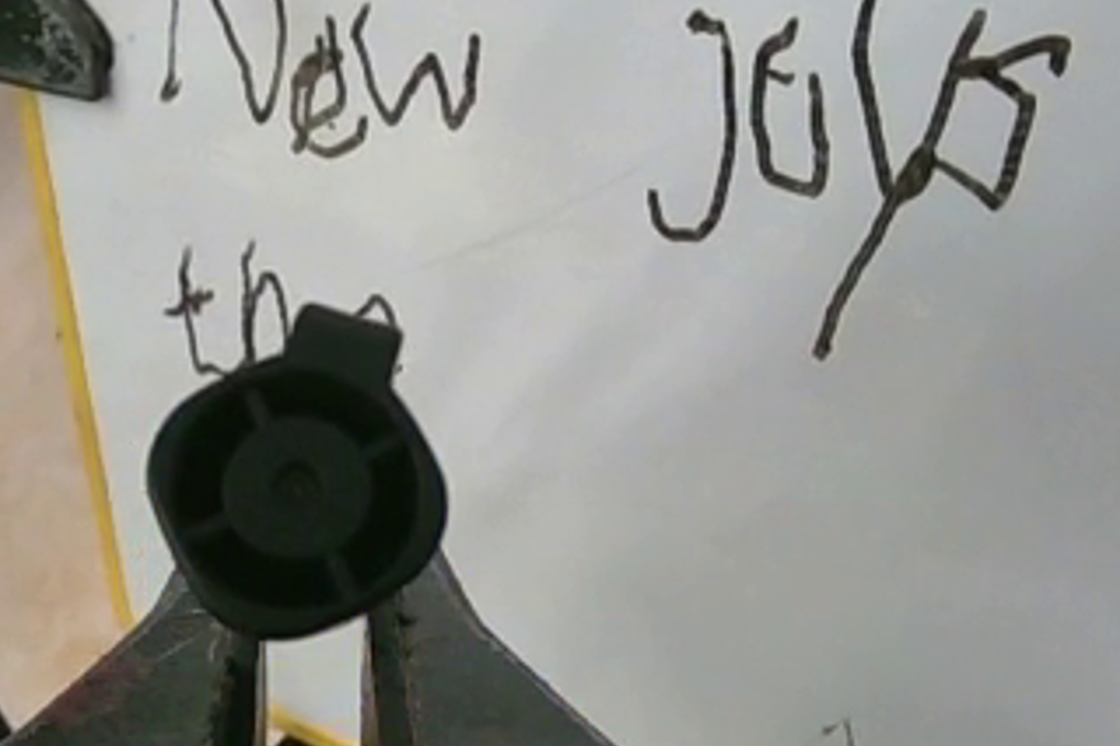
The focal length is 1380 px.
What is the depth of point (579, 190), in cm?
24.5
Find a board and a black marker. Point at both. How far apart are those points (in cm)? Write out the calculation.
Board: at (925, 404), depth ≈ 22.0 cm
Black marker: at (295, 492), depth ≈ 9.0 cm
Difference in the image plane ≈ 9.5 cm
Depth difference = 22.0 − 9.0 = 13.0 cm
Total distance = √(difference in the image plane² + depth difference²) = √(9.5² + 13.0²) = 16.1 cm
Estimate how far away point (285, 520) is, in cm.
9.0
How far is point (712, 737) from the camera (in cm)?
25.6
